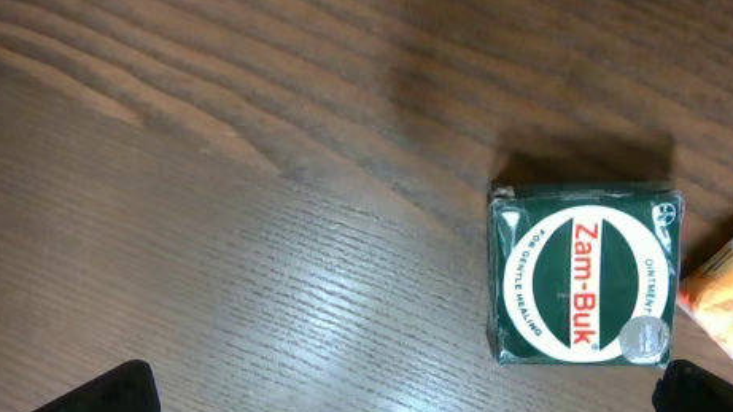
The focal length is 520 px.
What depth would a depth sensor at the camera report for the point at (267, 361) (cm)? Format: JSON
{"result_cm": 22.6}
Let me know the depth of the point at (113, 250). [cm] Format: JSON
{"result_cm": 22.9}
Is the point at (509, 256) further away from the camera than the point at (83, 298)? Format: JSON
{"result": false}
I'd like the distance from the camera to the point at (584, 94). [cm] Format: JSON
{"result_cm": 18.3}
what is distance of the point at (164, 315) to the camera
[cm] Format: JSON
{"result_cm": 23.1}
